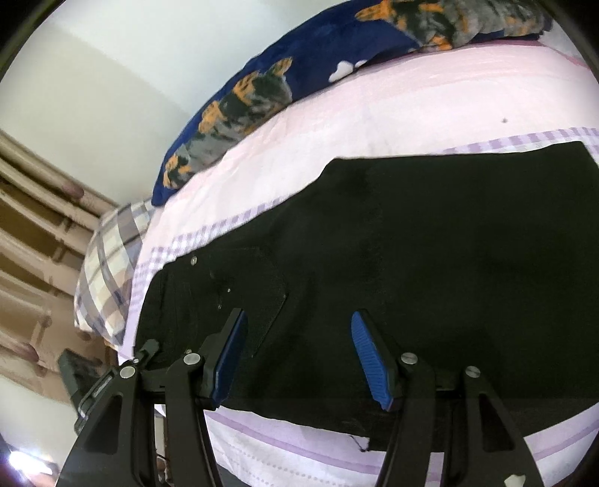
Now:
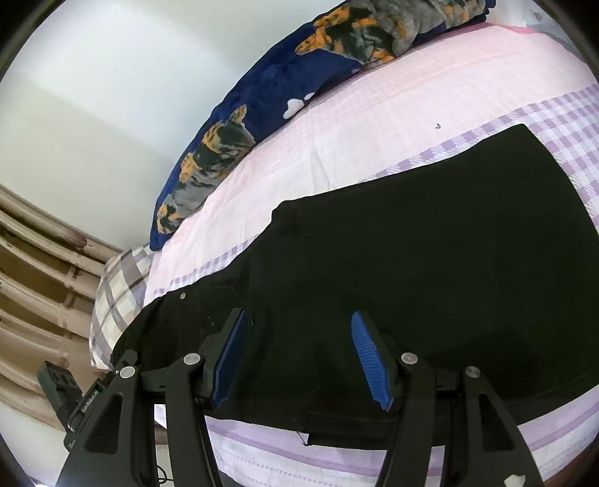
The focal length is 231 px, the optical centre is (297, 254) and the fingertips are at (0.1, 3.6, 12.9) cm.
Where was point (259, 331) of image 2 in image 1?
[294, 305]
